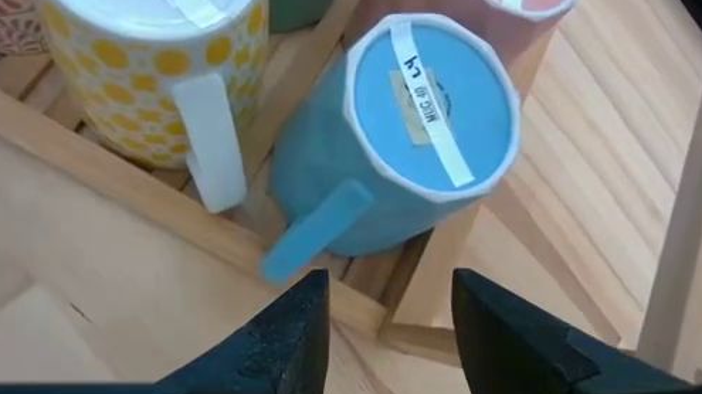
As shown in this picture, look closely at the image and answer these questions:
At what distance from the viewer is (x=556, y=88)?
1.030ft

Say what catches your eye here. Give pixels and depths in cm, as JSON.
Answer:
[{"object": "blue mug", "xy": [420, 135], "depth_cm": 15.3}]

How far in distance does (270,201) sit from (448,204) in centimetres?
10.7

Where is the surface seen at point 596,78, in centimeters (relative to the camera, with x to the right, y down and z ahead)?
(17.5, -8.4, 32.7)

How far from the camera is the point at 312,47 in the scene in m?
0.260

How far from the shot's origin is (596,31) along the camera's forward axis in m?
0.337

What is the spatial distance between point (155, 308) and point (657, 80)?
0.375 meters

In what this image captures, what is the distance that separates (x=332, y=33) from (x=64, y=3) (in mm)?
162

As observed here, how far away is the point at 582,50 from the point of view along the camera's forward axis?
32.9 centimetres

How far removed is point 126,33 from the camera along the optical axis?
0.416 ft

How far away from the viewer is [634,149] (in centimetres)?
32.3

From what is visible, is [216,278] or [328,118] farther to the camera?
[216,278]

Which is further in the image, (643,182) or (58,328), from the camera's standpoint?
(643,182)

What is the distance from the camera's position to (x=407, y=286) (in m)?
0.224

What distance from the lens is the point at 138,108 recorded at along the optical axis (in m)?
0.163

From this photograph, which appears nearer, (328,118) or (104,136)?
(328,118)

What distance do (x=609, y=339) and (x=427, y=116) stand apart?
219 mm

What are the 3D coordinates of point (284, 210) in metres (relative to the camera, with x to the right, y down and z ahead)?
(-0.033, 0.007, 0.228)
